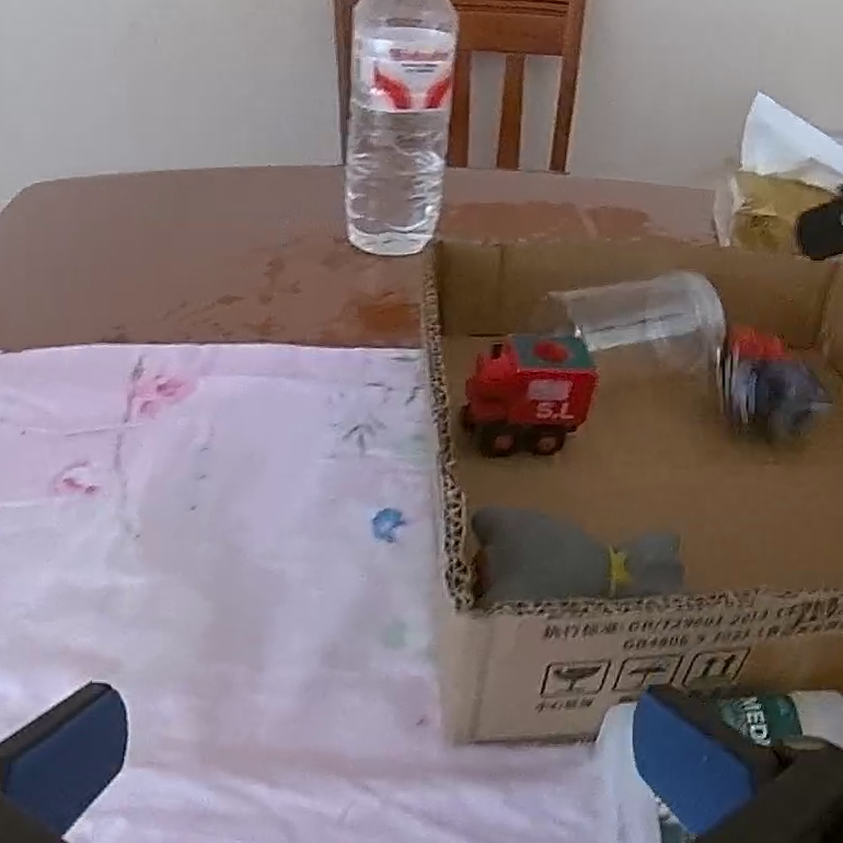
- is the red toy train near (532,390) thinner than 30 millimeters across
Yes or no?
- No
